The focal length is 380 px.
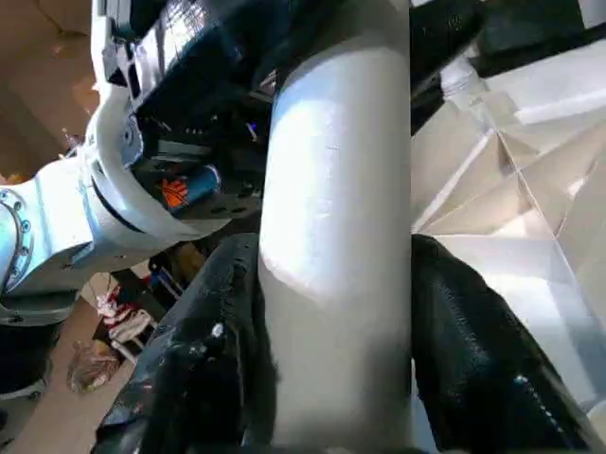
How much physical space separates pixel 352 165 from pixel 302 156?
1.3 centimetres

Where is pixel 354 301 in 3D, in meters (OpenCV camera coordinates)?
(0.011, 0.015, 0.080)

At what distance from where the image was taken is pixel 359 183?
0.09 m

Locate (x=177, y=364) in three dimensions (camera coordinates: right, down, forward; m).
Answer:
(-0.021, 0.023, 0.064)

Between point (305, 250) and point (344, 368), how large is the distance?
0.03m

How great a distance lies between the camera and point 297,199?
3.54 inches

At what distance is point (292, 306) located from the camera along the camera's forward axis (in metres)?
0.08

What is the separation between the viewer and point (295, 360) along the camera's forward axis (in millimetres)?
79

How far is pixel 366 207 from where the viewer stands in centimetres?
8.7

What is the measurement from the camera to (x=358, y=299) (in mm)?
81

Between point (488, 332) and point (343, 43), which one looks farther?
point (343, 43)

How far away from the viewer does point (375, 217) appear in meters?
0.09

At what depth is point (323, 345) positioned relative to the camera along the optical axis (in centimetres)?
7.9

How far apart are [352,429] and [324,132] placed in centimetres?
6.7

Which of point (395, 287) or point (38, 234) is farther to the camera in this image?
point (38, 234)

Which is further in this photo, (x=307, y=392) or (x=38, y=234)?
(x=38, y=234)

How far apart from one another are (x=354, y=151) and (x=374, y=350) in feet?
0.15
